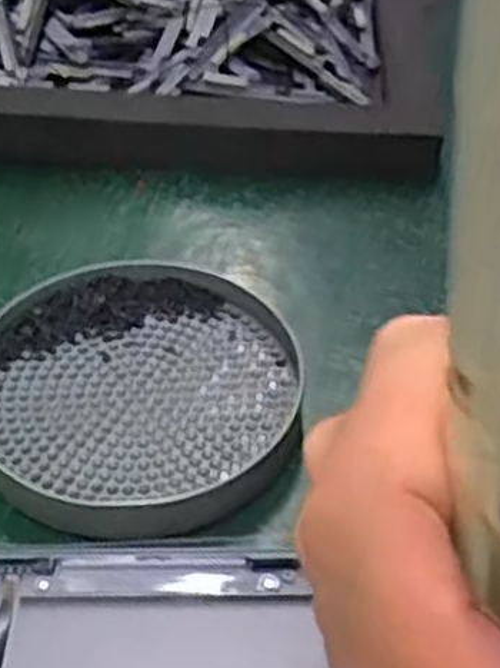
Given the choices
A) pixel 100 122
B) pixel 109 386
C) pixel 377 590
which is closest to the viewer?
pixel 377 590

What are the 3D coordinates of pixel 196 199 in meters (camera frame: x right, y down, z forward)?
(-0.024, -0.059, 0.449)

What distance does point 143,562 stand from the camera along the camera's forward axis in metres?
0.28

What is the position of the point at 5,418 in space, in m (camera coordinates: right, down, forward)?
(-0.083, 0.029, 0.342)

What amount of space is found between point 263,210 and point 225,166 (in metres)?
0.03

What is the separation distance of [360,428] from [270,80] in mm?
371

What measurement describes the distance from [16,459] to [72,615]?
0.07 m

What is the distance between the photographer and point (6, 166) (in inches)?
18.17

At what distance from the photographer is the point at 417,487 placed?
0.460 feet

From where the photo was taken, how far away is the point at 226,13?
19.34 inches

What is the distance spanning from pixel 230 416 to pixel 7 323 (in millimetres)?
91

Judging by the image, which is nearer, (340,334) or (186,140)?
(340,334)

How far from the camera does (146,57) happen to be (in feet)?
1.61

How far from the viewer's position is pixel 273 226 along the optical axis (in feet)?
1.43

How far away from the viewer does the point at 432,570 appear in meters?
0.13

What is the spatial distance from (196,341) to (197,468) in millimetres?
60

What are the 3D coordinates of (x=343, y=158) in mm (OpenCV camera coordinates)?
(41, -77, 450)

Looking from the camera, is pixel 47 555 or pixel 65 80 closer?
pixel 47 555

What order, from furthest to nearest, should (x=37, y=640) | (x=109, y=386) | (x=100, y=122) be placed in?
(x=100, y=122) > (x=109, y=386) > (x=37, y=640)

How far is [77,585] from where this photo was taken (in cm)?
27.5

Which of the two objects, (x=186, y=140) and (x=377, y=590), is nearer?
(x=377, y=590)

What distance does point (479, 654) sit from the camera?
0.418ft

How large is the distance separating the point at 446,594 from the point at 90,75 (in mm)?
400
